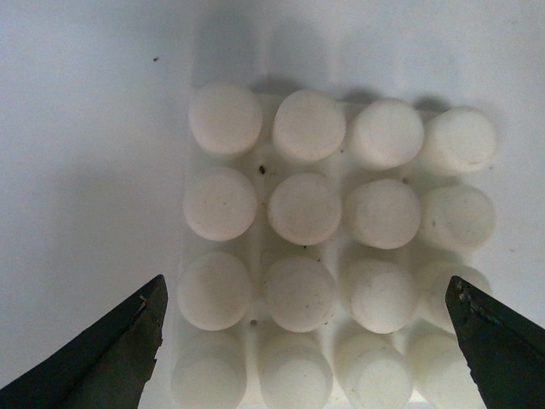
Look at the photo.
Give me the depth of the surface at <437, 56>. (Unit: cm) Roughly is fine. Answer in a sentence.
The surface at <437, 56> appears at a camera distance of 16 centimetres.
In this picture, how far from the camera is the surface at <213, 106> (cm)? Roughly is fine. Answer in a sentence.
Relative to the camera, the surface at <213, 106> sits at a depth of 12 centimetres.
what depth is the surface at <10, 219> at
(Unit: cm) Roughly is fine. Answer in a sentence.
The surface at <10, 219> appears at a camera distance of 14 centimetres.
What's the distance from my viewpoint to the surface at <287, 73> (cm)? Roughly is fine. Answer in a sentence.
The z-distance from the camera to the surface at <287, 73> is 15 centimetres.
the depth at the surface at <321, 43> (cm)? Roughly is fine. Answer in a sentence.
The depth of the surface at <321, 43> is 16 centimetres.
